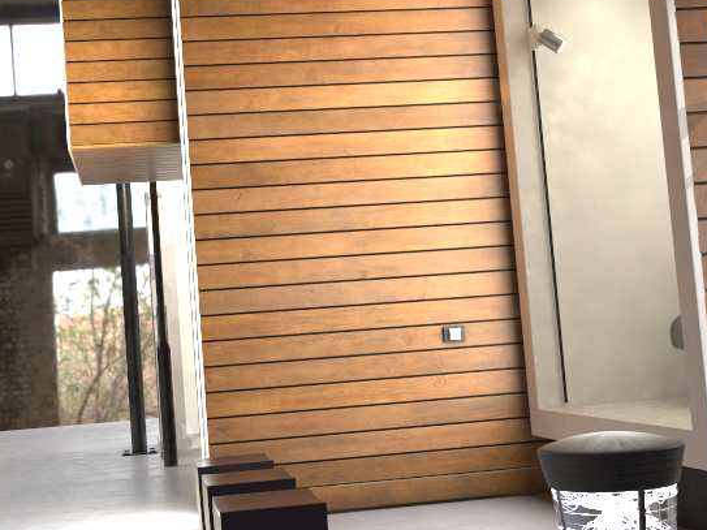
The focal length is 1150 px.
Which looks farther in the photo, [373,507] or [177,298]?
[177,298]

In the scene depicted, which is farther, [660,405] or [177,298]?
[177,298]

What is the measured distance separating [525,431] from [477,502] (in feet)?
1.53

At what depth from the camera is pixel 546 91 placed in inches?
247

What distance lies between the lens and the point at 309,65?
20.5 ft

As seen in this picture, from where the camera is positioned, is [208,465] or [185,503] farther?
[185,503]

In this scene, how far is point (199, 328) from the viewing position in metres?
6.03

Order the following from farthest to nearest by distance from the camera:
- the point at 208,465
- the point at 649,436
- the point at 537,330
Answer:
the point at 537,330, the point at 208,465, the point at 649,436

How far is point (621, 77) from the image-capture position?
637 centimetres

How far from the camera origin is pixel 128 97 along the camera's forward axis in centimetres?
723

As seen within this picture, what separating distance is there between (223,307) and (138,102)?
1852 millimetres

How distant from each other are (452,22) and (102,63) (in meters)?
2.28

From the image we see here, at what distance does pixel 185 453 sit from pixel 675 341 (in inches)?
205

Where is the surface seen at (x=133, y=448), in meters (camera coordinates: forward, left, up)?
(10.70, 2.05, -1.71)

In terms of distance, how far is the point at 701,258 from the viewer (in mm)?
4355

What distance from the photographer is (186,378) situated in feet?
33.1

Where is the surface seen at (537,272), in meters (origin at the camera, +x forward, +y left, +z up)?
(6.20, -0.98, -0.04)

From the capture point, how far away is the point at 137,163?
788 centimetres

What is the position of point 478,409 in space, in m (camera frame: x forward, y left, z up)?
(6.26, -0.67, -0.78)

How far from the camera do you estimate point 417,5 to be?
6.38m

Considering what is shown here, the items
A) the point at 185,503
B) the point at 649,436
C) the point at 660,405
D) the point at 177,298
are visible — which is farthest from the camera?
the point at 177,298

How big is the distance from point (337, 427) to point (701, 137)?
8.50 ft

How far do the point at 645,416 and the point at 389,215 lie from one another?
1.78 metres
